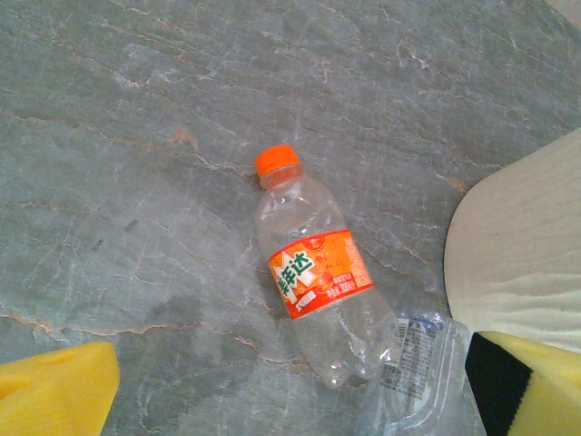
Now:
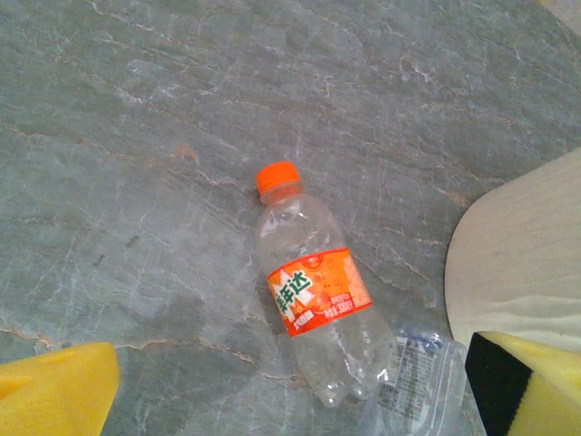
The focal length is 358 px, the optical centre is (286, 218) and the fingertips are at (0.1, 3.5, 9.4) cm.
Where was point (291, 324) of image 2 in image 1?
[293, 306]
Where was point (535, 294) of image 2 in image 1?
[535, 273]
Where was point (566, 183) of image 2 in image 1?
[565, 162]
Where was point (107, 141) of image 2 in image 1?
[104, 125]
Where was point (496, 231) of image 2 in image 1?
[495, 213]
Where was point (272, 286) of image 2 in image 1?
[273, 268]
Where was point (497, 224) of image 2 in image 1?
[496, 206]
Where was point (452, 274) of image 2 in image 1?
[451, 258]
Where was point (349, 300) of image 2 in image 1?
[351, 280]
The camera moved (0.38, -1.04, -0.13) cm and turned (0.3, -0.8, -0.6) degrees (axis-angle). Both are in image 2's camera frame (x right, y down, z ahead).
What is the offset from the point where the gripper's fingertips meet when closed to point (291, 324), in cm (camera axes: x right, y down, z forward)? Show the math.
Same point in image 1: (293, 306)
Lens distortion: small
With the camera's turn undone = (293, 306) rotated by (-0.3, 0.8, 0.6) degrees = (297, 308)
Shift in y = 308 - 324 = -16 px
Pixels from centre = 308 - 218 = 90 px
Depth = (focal length · move down - pixels from centre · move ahead) / shift = (358 · (-1.04) - 90 · (-0.13)) / (-16) = (-372.32 - (-11.7)) / (-16) = -360.62 / (-16) = 22.5 cm
Right of the camera = (x - centre x) · depth / focal length = (291 - 286) · 22.5 / 358 = 0.3 cm
Down from the camera = (y - centre y) · depth / focal length = (324 - 218) · 22.5 / 358 = 6.7 cm
Offset = (right, down, depth) - fingertips = (0.3, 6.7, 22.5) - (0.1, 3.5, 9.4) = (0.2, 3.2, 13.1) cm
Would closing now pinch that exact spot? no
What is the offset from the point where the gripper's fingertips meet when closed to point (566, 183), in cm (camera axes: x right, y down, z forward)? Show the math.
Same point in image 1: (565, 162)
Lens distortion: small
With the camera's turn undone = (565, 162) rotated by (-0.3, 0.8, 0.6) degrees = (573, 166)
Shift in y = 166 - 183 = -17 px
Pixels from centre = 166 - 218 = -52 px
Depth = (focal length · move down - pixels from centre · move ahead) / shift = (358 · (-1.04) - (-52) · (-0.13)) / (-17) = (-372.32 - 6.76) / (-17) = -379.08 / (-17) = 22.3 cm
Right of the camera ≈ 17.7 cm
Down from the camera ≈ -2.3 cm
Offset = (right, down, depth) - fingertips = (17.7, -2.3, 22.3) - (0.1, 3.5, 9.4) = (17.6, -5.8, 12.9) cm
Would closing now pinch that exact spot? no
